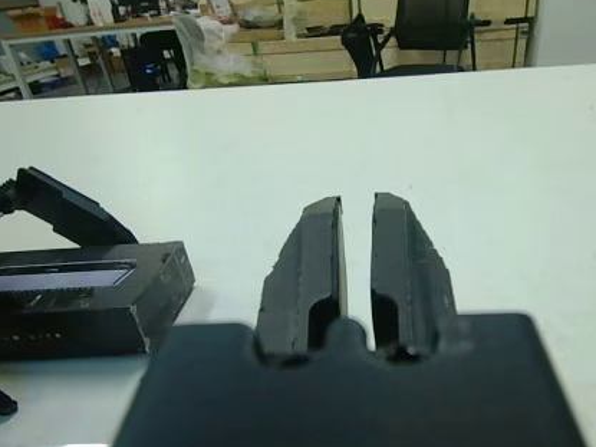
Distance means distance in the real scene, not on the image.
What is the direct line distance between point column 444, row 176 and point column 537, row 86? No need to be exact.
Around 308 mm, point to point.
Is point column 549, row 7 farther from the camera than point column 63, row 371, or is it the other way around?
The farther one is point column 549, row 7.
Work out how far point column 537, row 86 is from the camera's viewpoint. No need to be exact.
Depth: 514 mm.
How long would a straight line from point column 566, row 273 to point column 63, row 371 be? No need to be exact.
About 239 mm, straight-line.
